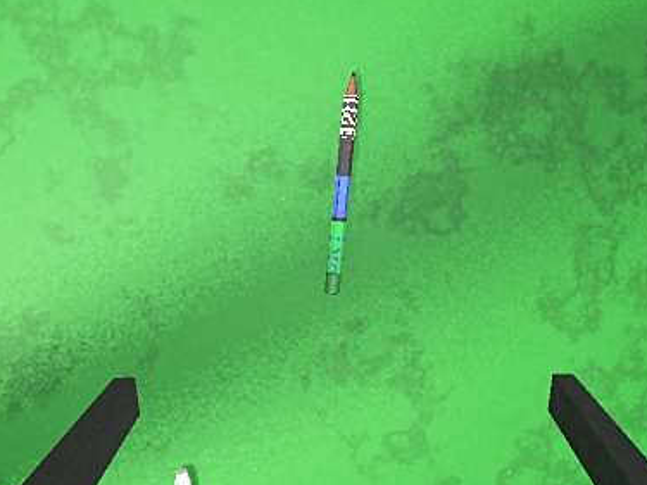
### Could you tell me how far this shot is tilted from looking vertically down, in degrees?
11

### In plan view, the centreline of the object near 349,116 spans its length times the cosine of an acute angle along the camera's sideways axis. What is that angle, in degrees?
85

